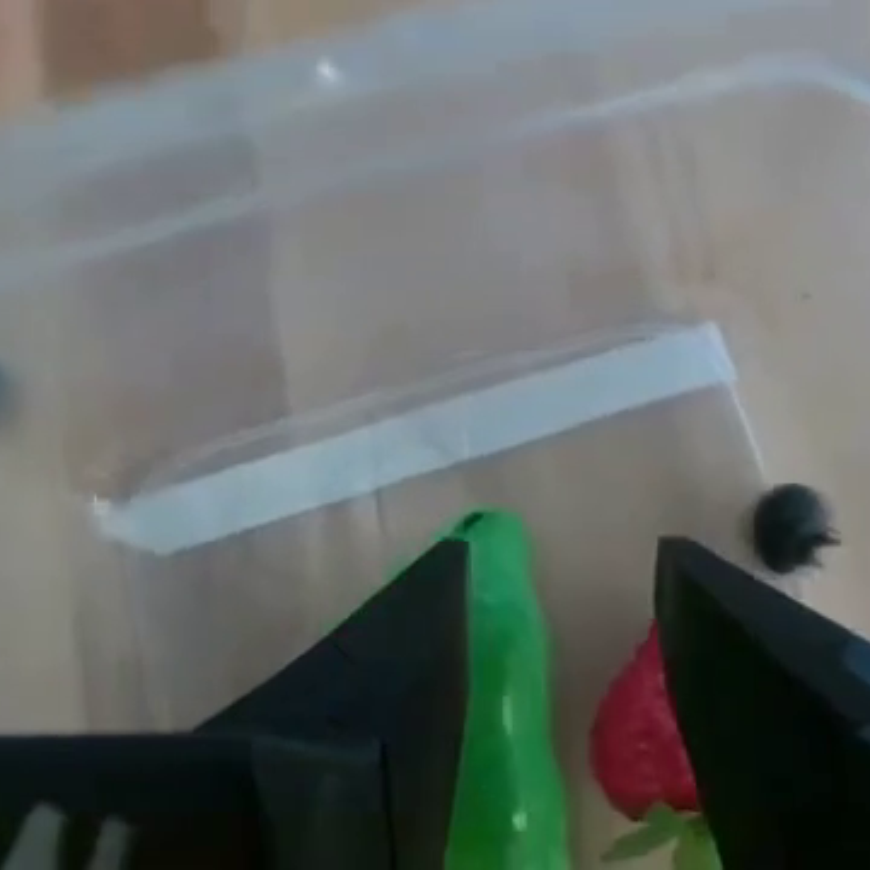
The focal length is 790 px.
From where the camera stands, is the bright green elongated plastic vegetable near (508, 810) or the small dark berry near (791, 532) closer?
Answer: the bright green elongated plastic vegetable
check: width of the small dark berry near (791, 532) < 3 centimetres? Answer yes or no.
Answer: yes
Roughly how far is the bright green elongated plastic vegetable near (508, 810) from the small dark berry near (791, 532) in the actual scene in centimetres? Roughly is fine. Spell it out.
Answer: seven centimetres
